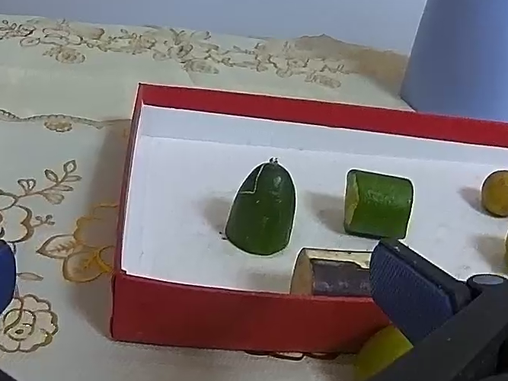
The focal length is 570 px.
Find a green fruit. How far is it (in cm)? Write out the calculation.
Pixel: (264, 205)
Opposite edges: (251, 253), (278, 163)
Apparent size = sqrt((278 - 251)**2 + (253 - 163)**2) = 94 px
Real size ~ 4.5 cm
Depth = focal length * real size / apparent size = 570 * 4.5 / 94 = 27.3 cm
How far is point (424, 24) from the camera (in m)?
0.499
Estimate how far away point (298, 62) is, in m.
0.568
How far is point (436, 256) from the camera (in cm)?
28.0
